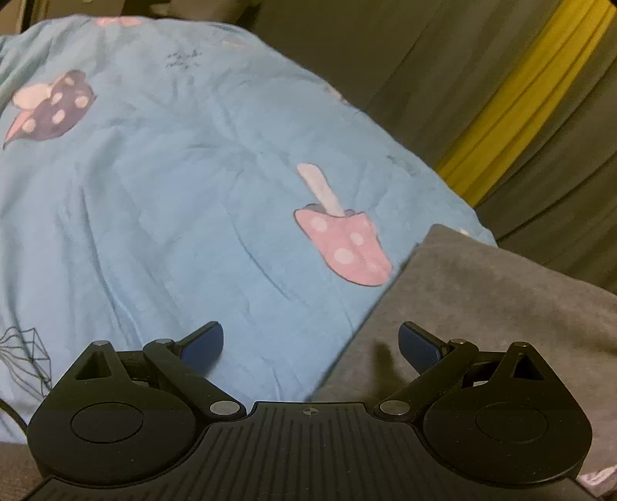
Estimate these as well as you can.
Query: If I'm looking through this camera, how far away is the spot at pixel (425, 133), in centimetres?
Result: 106.3 centimetres
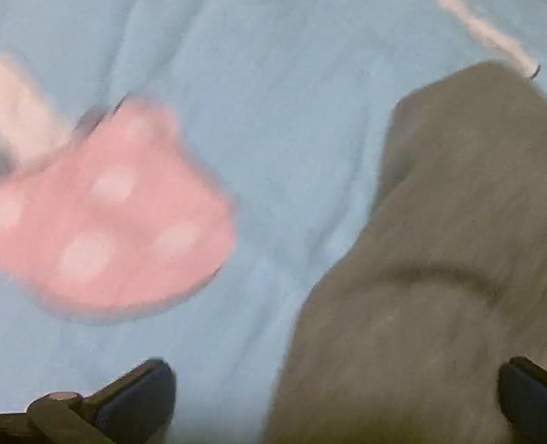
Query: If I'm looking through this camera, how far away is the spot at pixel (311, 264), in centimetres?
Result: 18.7 centimetres
